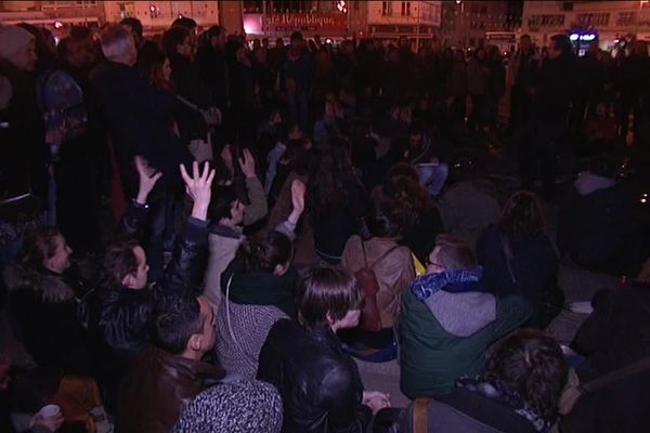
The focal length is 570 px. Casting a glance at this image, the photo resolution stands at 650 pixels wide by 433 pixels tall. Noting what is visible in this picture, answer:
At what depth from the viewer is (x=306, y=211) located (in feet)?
17.2

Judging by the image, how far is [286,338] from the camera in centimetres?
239

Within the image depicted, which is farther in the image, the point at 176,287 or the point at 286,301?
the point at 286,301

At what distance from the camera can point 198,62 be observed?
7.81 m

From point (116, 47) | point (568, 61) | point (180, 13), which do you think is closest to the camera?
point (116, 47)

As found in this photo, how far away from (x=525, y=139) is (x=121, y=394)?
6445 mm

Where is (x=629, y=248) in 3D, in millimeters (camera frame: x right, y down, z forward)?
(2681, 281, 5051)

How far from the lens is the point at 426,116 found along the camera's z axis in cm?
924

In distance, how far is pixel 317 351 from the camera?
2291mm

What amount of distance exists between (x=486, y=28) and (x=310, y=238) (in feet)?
58.8

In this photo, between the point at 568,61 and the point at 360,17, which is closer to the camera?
the point at 568,61

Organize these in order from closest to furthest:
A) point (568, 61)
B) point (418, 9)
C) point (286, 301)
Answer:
point (286, 301) → point (568, 61) → point (418, 9)

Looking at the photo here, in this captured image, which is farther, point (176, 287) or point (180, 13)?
point (180, 13)

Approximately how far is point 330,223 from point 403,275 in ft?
3.25

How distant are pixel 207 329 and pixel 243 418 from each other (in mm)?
767

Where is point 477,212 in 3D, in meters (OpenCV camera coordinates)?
(1.32, -0.03, 4.98)

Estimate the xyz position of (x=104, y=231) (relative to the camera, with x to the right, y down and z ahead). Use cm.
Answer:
(-240, 16, 625)

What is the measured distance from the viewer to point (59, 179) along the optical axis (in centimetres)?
474

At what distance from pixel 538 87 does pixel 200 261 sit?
572cm

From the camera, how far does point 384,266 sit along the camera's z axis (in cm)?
372

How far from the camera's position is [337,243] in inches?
179

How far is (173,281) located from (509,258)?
7.22 feet

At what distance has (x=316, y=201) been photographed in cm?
455
